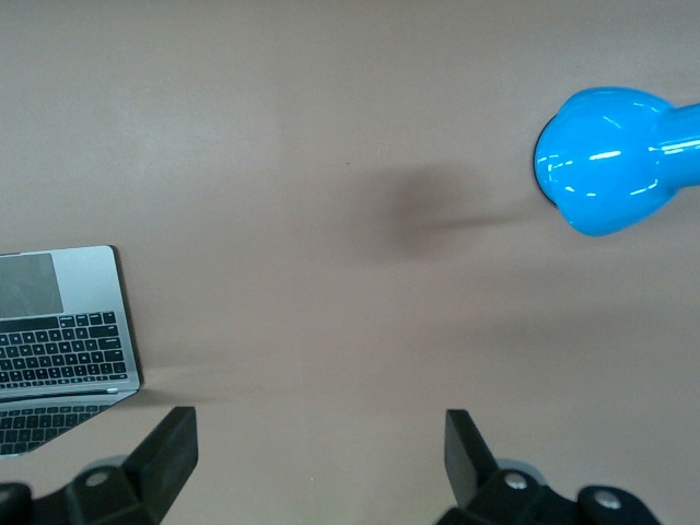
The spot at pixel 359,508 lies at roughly 64.3 centimeters from the camera.
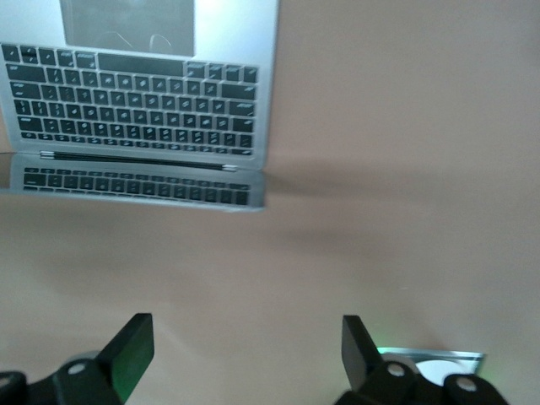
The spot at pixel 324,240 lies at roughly 45.7 centimeters from the camera.
